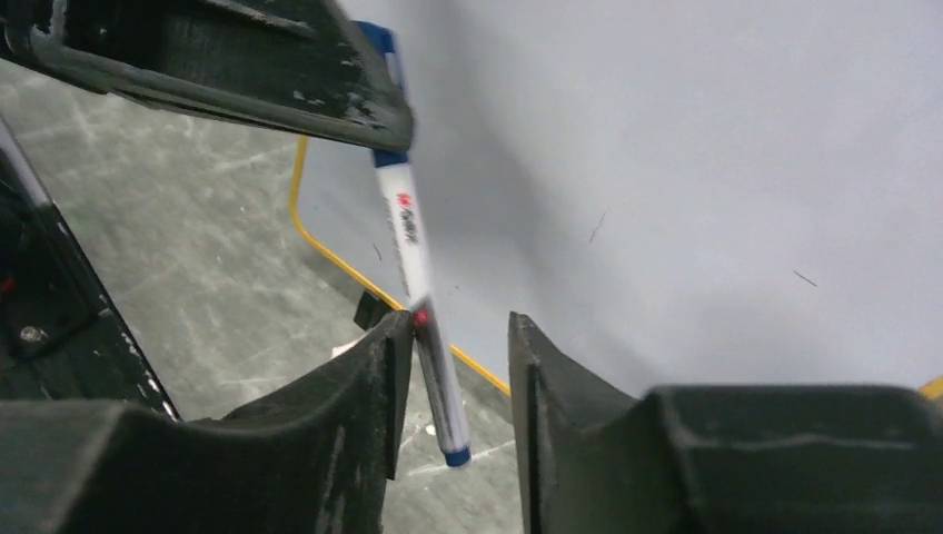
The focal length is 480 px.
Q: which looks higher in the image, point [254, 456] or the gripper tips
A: The gripper tips.
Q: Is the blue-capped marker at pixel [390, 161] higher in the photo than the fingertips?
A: Yes.
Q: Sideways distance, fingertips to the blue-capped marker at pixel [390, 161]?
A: Left 20 millimeters.
